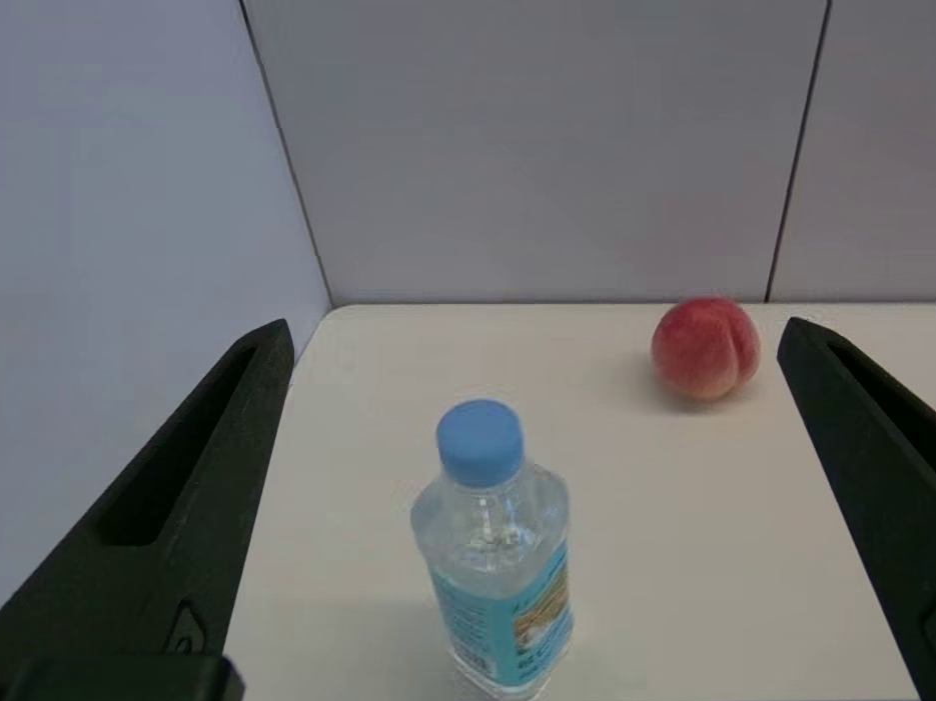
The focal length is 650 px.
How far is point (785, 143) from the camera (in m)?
0.484
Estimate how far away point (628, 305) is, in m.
0.593
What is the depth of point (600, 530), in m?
0.409
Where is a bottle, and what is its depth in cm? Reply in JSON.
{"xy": [489, 513], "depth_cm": 25.4}
